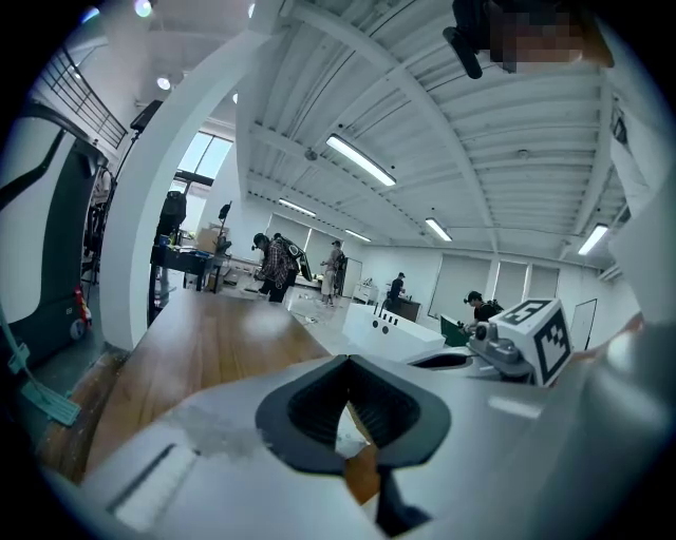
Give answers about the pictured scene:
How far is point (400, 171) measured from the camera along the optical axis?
7.411 ft

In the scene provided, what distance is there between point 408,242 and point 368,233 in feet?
4.391

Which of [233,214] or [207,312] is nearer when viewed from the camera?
[207,312]

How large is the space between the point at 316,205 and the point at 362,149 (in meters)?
2.515

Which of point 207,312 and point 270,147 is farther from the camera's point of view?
point 270,147

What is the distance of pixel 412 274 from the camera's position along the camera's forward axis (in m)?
4.713

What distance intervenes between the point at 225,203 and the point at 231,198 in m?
0.256

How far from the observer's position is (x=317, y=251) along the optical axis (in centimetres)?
497.8

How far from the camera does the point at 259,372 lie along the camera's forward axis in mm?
347

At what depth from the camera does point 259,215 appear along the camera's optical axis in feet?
16.299

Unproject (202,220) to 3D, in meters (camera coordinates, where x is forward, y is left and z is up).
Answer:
(4.148, 4.581, 1.696)

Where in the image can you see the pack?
(345, 435)

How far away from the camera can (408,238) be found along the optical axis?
5107mm

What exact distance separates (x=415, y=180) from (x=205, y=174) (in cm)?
653.4

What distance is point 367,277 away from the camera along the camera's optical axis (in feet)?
17.706

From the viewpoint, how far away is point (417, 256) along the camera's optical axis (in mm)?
4708

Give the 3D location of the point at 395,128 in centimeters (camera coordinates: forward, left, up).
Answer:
(149.1, -65.3, 175.3)

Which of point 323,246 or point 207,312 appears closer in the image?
point 207,312
